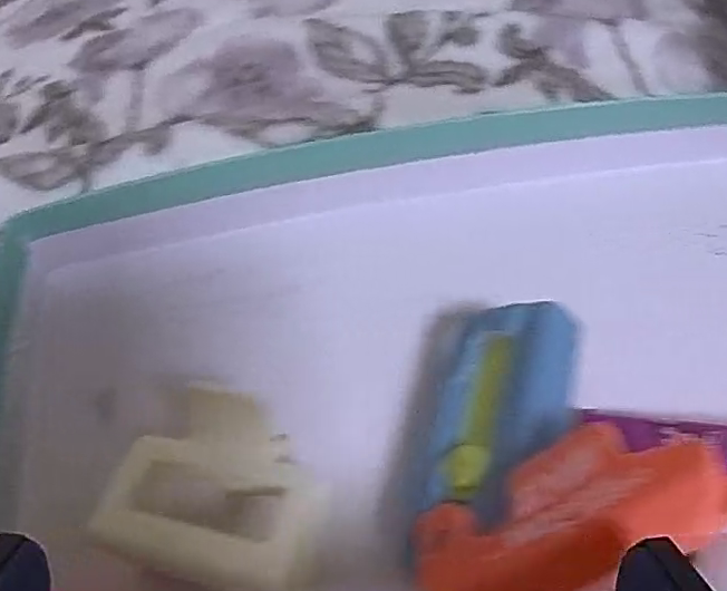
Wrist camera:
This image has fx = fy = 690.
Checking the surface at 640,375 against the surface at 317,91, the one with less depth is the surface at 640,375.
The surface at 345,362 lies at roughly 20.3 centimetres from the camera.
The 3D distance between the surface at 502,87 and the surface at 168,56 comes to 15.5 centimetres.
The z-distance from the camera to the surface at 168,56 is 30.3 centimetres.
Between the surface at 58,61 and the surface at 502,87, the one that comes first in depth is the surface at 502,87.
The direct distance between the surface at 317,91 and the surface at 574,200 works out to 11.4 centimetres.
